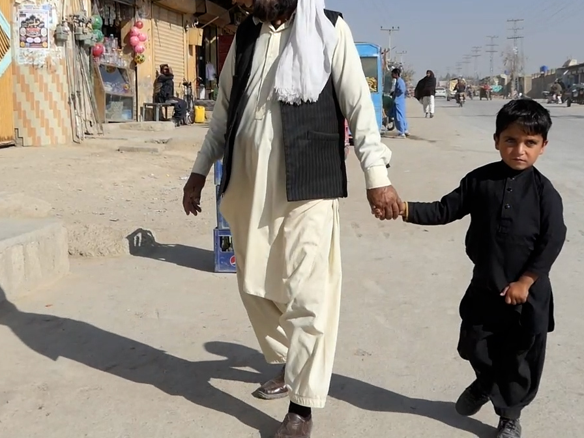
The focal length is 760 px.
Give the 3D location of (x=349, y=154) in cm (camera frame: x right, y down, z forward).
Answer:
(114, -131, 1529)

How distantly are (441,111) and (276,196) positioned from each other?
115 ft

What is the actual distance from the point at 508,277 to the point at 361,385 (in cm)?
93

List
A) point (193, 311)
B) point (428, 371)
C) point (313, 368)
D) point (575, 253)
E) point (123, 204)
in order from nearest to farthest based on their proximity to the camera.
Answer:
1. point (313, 368)
2. point (428, 371)
3. point (193, 311)
4. point (575, 253)
5. point (123, 204)

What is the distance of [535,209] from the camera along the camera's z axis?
276 centimetres

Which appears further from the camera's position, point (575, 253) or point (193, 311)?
point (575, 253)

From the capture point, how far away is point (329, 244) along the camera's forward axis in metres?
2.86

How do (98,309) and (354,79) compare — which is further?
(98,309)

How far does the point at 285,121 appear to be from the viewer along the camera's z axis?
2.80 meters

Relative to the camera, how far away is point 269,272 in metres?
2.90

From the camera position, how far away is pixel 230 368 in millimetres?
3603

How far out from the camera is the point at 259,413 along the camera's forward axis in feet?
10.2

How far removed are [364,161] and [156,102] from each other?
48.5 ft

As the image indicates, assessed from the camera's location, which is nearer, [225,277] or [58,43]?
[225,277]

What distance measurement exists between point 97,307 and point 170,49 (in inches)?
586

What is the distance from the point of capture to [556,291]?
4.86m

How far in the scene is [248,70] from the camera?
2.96 m

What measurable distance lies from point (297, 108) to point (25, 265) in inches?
102

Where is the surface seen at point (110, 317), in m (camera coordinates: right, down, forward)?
(-1.03, 0.55, 4.32)

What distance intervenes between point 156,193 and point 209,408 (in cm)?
553

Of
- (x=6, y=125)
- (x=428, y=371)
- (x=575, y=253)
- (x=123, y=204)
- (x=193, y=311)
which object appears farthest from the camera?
(x=6, y=125)

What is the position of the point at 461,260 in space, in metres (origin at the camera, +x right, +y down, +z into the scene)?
(1.25, 0.30, 5.76)

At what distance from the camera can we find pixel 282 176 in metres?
2.85
